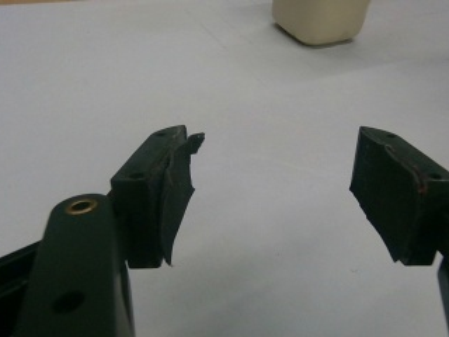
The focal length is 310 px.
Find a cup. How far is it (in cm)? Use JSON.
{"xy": [320, 21], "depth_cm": 29.0}
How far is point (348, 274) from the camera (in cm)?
14.8
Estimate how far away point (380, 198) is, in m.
0.095
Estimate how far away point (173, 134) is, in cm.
10.1
